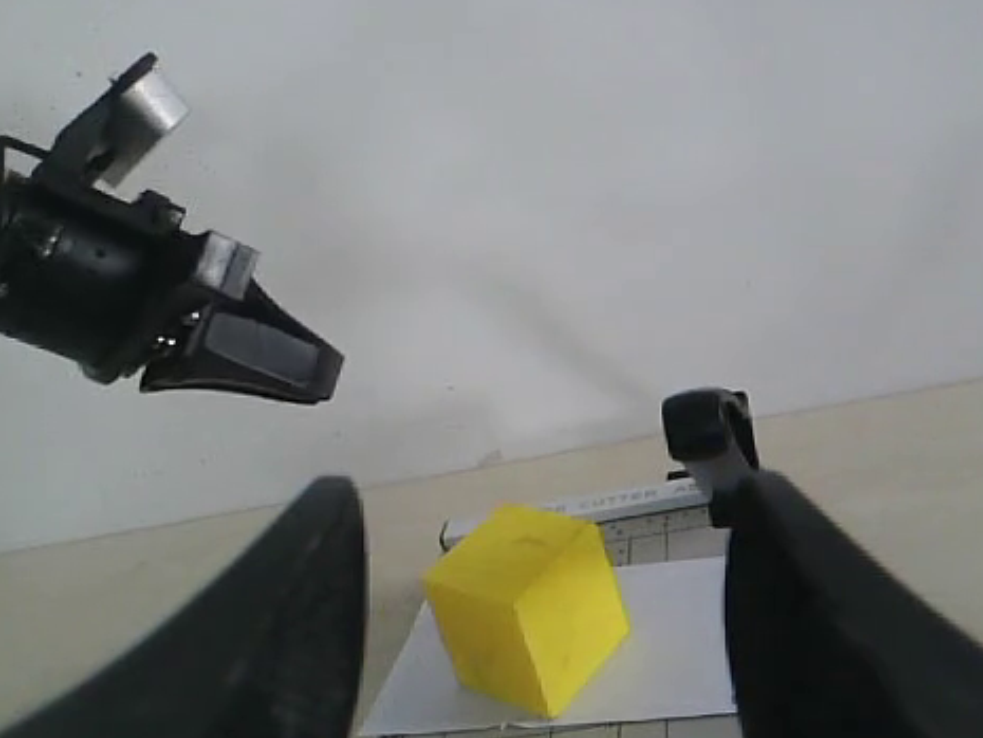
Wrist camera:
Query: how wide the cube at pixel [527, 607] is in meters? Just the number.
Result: 0.084
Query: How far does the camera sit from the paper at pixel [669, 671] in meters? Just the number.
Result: 0.468
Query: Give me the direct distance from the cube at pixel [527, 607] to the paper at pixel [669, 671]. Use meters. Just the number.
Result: 0.076
